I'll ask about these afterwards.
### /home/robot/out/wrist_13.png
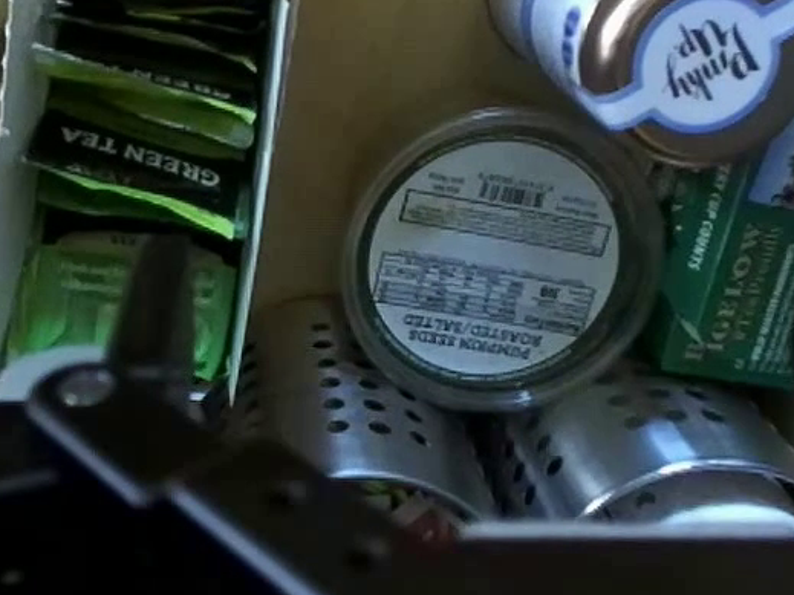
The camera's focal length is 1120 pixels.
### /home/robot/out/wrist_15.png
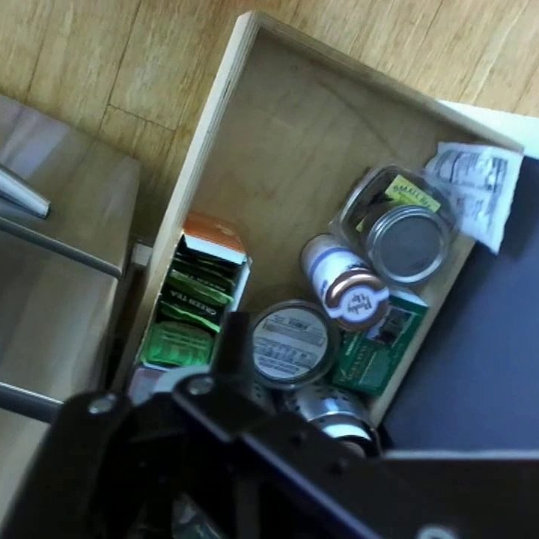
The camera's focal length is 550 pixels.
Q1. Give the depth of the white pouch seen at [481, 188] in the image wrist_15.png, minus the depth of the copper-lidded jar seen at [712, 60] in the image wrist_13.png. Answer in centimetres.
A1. 28.9 cm

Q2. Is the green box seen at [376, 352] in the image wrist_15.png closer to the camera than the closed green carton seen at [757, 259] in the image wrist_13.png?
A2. no

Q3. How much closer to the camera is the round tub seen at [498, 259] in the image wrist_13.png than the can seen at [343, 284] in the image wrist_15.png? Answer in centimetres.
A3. 14.7 cm

